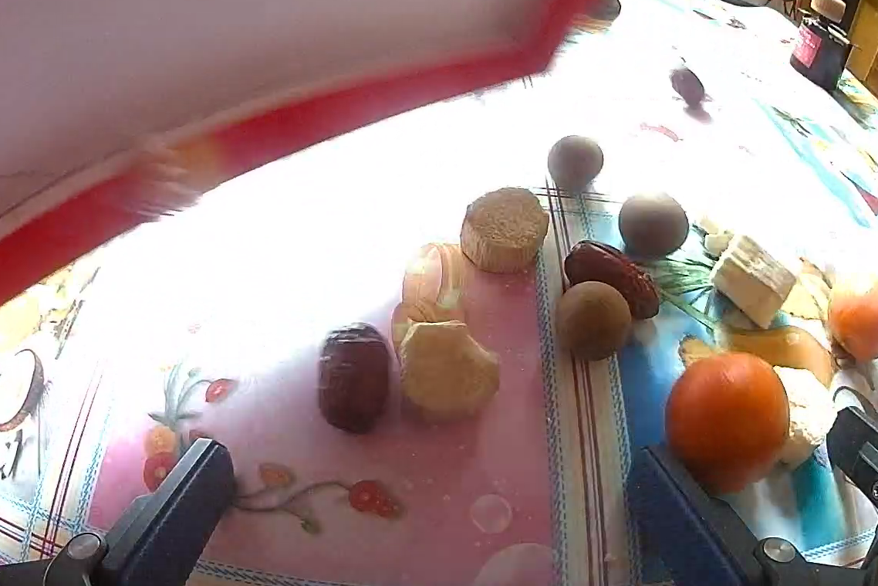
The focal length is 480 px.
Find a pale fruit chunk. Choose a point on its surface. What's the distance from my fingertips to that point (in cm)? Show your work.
Where the fingertips would meet: pixel (431, 444), depth: about 13.1 cm
Pale fruit chunk: pixel (447, 374), depth: about 11.3 cm
Ahead = object depth - fingertip depth = 11.3 - 13.1 = -1.8 cm
Right of the fingertips: about 0.4 cm
Down from the fingertips: about -2.2 cm
Straight-line distance = sqrt(ahead^2 + right^2 + down^2) = sqrt((-1.8)^2 + 0.4^2 + (-2.2)^2) = 2.9 cm
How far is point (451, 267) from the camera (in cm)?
15.0
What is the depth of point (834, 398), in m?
0.121
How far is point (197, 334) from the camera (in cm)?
13.5
